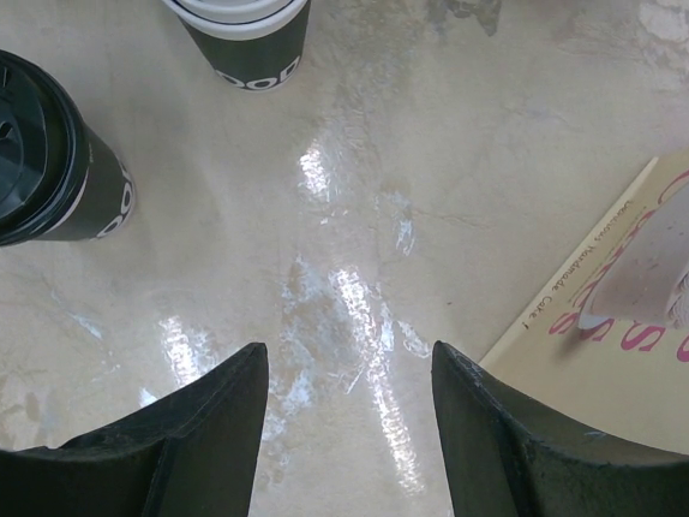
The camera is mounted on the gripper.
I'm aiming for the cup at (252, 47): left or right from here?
Left
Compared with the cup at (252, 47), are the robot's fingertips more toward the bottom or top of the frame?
Bottom
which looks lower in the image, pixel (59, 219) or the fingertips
The fingertips
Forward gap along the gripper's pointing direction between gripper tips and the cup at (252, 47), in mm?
175mm
